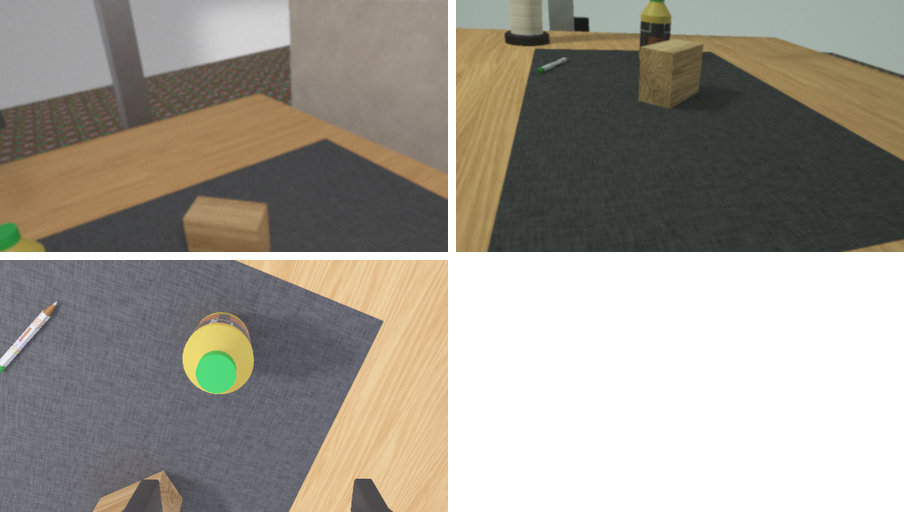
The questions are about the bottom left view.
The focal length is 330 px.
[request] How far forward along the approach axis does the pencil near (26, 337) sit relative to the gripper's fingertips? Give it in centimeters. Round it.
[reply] 22 centimeters
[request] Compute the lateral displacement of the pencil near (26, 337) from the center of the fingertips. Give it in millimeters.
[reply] 235 millimeters to the left
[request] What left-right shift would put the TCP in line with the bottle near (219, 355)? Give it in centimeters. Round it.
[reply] 3 centimeters to the left
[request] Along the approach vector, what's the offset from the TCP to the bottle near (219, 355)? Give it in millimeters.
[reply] 110 millimeters
